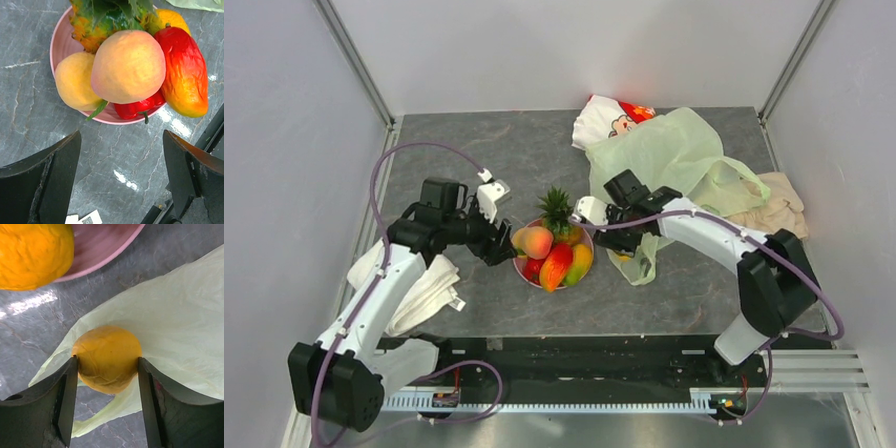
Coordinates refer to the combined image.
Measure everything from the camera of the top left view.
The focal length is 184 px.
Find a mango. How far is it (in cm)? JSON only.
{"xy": [184, 70], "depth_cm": 19.5}
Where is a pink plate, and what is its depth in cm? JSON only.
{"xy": [60, 37], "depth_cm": 26.4}
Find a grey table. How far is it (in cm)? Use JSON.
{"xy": [13, 107], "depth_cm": 26.9}
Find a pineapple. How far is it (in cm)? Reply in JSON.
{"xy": [95, 20], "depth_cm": 15.7}
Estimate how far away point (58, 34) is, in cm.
25.7
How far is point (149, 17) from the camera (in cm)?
24.7
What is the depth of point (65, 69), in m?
0.214
